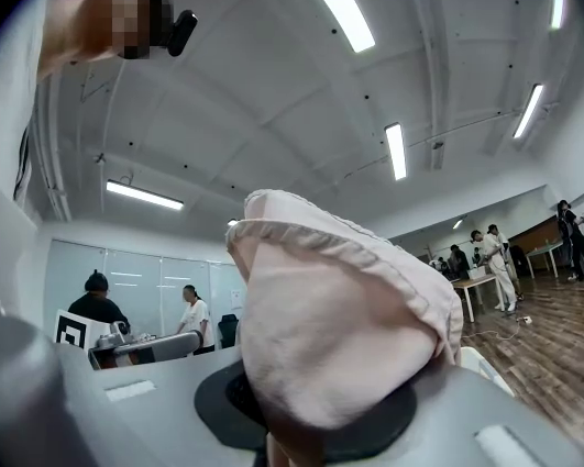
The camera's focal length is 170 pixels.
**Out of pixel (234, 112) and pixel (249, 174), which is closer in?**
pixel (234, 112)

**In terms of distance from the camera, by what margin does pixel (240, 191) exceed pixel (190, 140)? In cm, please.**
~139 cm

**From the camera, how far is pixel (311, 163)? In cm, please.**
~316 cm

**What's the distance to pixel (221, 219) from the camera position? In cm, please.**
~428 cm

